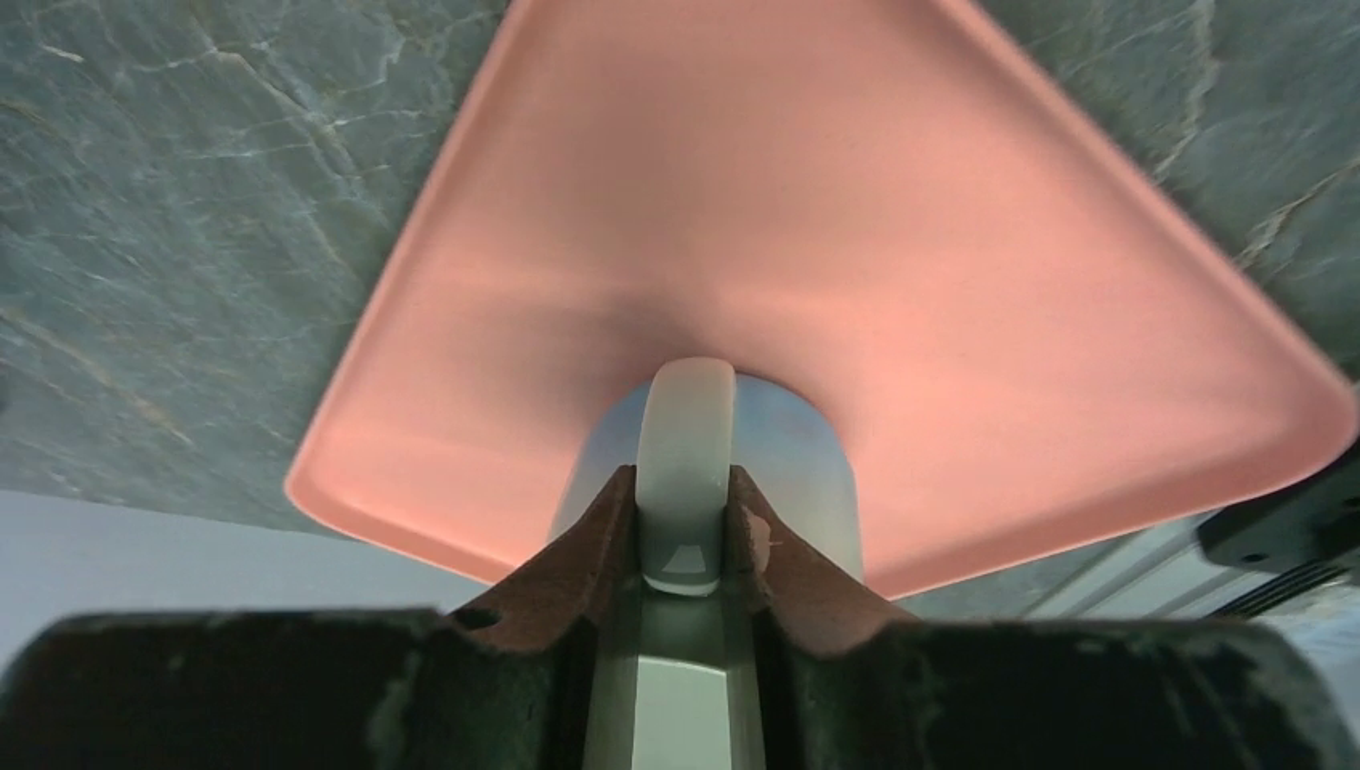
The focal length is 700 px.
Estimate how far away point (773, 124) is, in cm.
13.3
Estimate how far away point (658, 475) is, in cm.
12.4
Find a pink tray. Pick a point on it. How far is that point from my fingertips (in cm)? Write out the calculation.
Where the fingertips would meet: pixel (681, 474), depth ≈ 14.9 cm
Pink tray: pixel (791, 185), depth ≈ 14.4 cm
Ahead = object depth - fingertip depth = 14.4 - 14.9 = -0.5 cm
Right of the fingertips ≈ 2.3 cm
Down from the fingertips ≈ -6.1 cm
Total distance = sqrt(ahead^2 + right^2 + down^2) = sqrt((-0.5)^2 + 2.3^2 + (-6.1)^2) = 6.5 cm
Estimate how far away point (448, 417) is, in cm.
23.8
